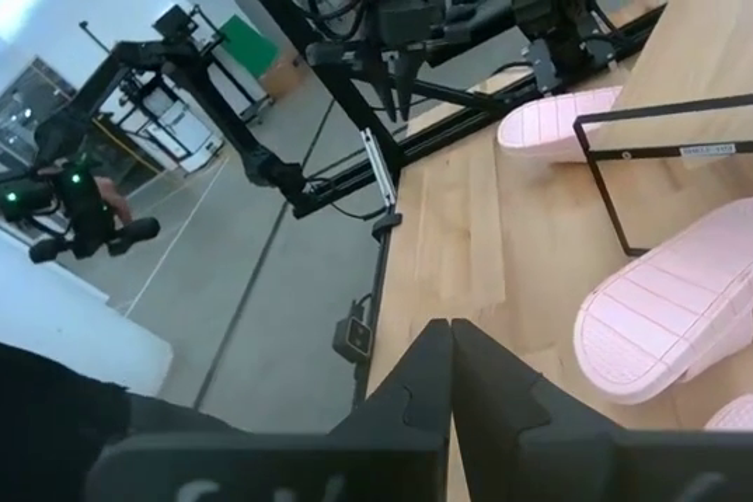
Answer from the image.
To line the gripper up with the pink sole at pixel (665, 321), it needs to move 192 millimeters right.
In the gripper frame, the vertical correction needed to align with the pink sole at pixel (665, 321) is 121 millimeters down.
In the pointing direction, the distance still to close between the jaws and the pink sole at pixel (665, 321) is 224 millimeters.
